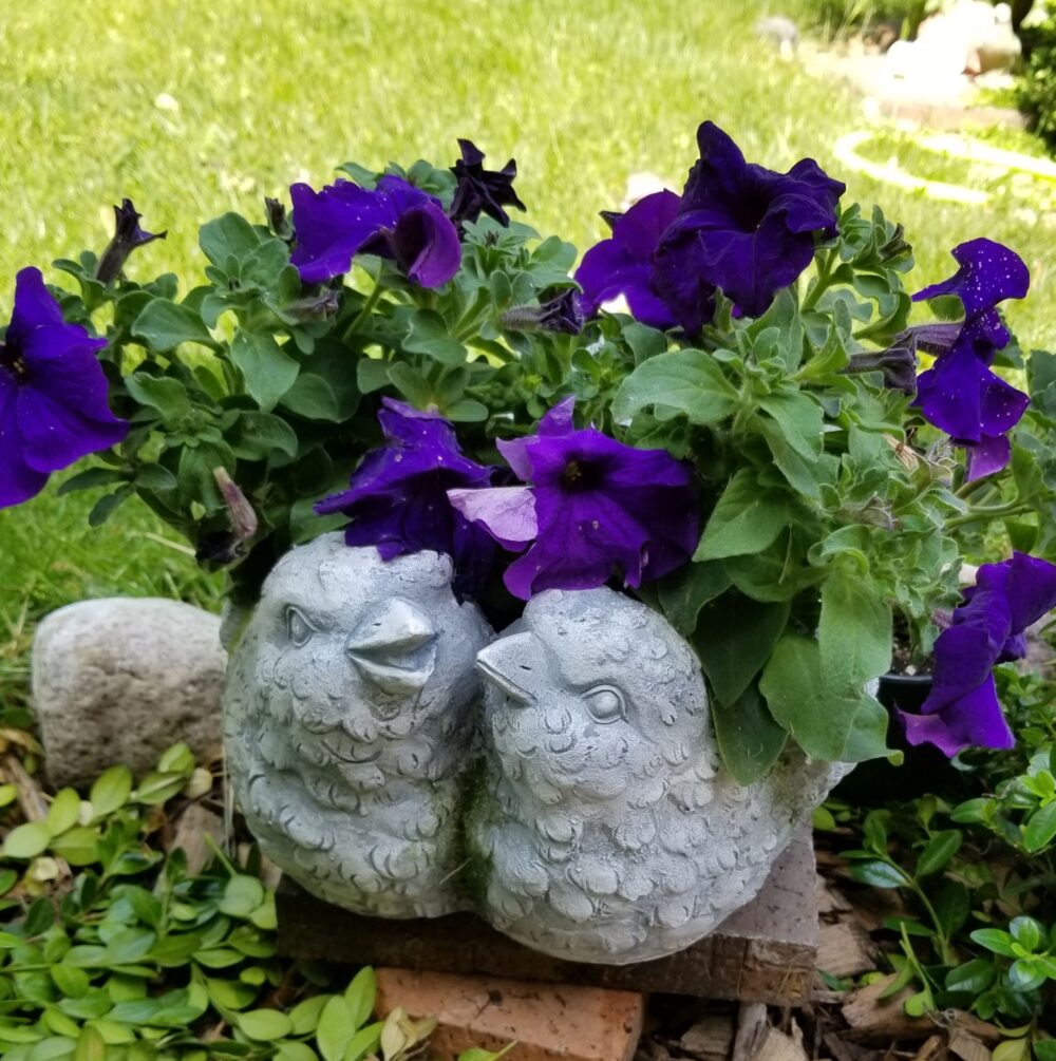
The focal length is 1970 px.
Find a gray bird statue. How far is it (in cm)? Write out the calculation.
Position in the image: (358, 724)
Opposite edges: (339, 534), (371, 912)
Apparent size = √((371 - 339)² + (912 - 534)²) = 379 px
Real size ≈ 13.2 cm
Depth = focal length · real size / apparent size = 1970 · 13.2 / 379 = 68.6 cm
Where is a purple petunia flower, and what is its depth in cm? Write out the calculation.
Position in the image: (587, 508)
Opposite edges: (451, 499), (697, 516)
Apparent size = √((697 - 451)² + (516 - 499)²) = 247 px
Real size ≈ 8.3 cm
Depth = focal length · real size / apparent size = 1970 · 8.3 / 247 = 66.2 cm
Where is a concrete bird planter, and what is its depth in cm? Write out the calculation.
Position in the image: (496, 759)
Opposite edges: (229, 669), (777, 852)
Apparent size = √((777 - 229)² + (852 - 669)²) = 578 px
Real size ≈ 19.8 cm
Depth = focal length · real size / apparent size = 1970 · 19.8 / 578 = 67.5 cm
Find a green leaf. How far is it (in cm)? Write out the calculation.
Position in the image: (678, 389)
Opposite edges: (617, 392), (735, 389)
Apparent size = √((735 - 617)² + (392 - 389)²) = 118 px
Real size ≈ 3.9 cm
Depth = focal length · real size / apparent size = 1970 · 3.9 / 118 = 65.1 cm
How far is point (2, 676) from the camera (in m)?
0.987
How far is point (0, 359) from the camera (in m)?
0.686
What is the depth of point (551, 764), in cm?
64.7
